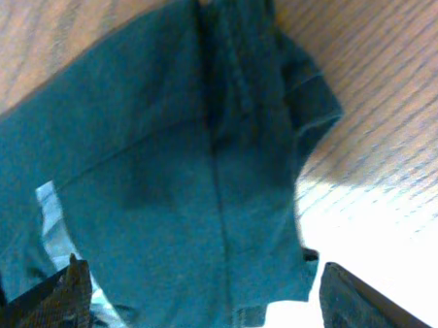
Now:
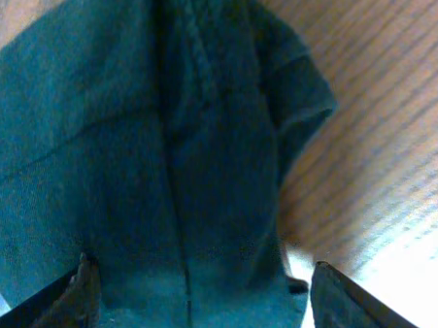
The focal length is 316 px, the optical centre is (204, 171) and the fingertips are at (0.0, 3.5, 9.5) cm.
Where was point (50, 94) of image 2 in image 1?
[121, 107]
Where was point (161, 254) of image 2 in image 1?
[206, 230]
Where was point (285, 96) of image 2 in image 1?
[303, 107]
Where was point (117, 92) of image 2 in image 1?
[176, 107]
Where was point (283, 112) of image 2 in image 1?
[302, 119]
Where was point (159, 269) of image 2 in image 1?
[205, 241]
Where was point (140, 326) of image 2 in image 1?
[188, 286]
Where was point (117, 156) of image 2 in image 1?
[174, 155]
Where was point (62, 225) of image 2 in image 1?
[130, 208]
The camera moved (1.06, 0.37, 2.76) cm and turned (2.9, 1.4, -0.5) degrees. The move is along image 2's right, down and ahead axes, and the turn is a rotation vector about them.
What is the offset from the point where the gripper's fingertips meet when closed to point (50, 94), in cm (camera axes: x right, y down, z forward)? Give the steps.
Match in image 1: (121, 107)
Lens distortion: small
With the camera's turn undone = (121, 107) rotated by (-2.9, -1.4, 0.5) degrees = (114, 122)
Disparity in x = 114 - 50 = 64 px
Pixels from centre = 114 - 204 = -90 px
Depth = (focal length × move right - pixels from centre × move ahead) / disparity = (316 × 1.06 - (-90) × 2.76) / 64 = (334.96 - (-248.4)) / 64 = 583.36 / 64 = 9.1 cm
Right of the camera = (x - centre x) × depth / focal length = (50 - 204) × 9.1 / 316 = -4.4 cm
Down from the camera = (y - centre y) × depth / focal length = (94 - 171) × 9.1 / 316 = -2.2 cm
From the fingertips = (right, down, depth) - fingertips = (-4.4, -2.2, 9.1) - (0.0, 3.5, 9.5) = (-4.4, -5.7, -0.4) cm
Between the fingers? no
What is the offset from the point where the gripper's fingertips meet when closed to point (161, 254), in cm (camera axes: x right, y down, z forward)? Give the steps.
Match in image 1: (206, 230)
Lens distortion: small
With the camera's turn undone = (206, 230) rotated by (-2.9, -1.4, 0.5) degrees = (198, 247)
Disparity in x = 198 - 161 = 37 px
Pixels from centre = 198 - 204 = -6 px
Depth = (focal length × move right - pixels from centre × move ahead) / disparity = (316 × 1.06 - (-6) × 2.76) / 37 = (334.96 - (-16.56)) / 37 = 351.52 / 37 = 9.5 cm
Right of the camera = (x - centre x) × depth / focal length = (161 - 204) × 9.5 / 316 = -1.3 cm
Down from the camera = (y - centre y) × depth / focal length = (254 - 171) × 9.5 / 316 = 2.5 cm
From the fingertips = (right, down, depth) - fingertips = (-1.3, 2.5, 9.5) - (0.0, 3.5, 9.5) = (-1.3, -1.0, 0.0) cm
Between the fingers? yes
